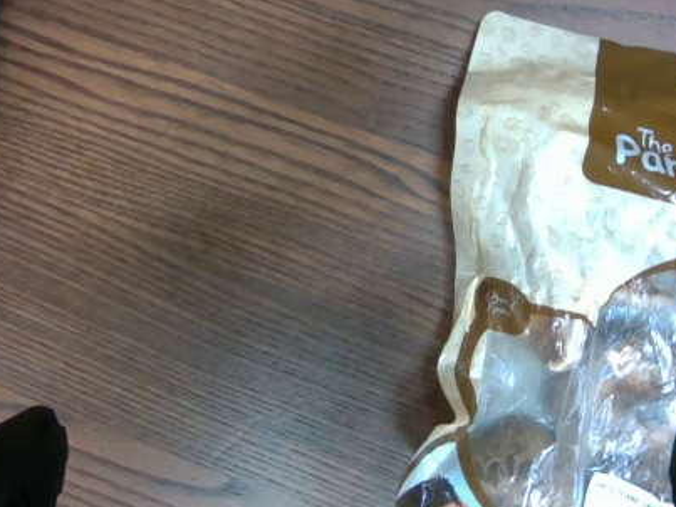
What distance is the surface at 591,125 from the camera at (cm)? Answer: 18.8 cm
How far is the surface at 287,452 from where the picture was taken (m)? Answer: 0.240 m
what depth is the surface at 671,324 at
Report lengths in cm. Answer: 18.0 cm
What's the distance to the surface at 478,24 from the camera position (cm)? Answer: 20.4 cm
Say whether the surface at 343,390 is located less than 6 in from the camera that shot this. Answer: no
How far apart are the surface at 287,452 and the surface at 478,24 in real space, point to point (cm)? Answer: 19.3 cm
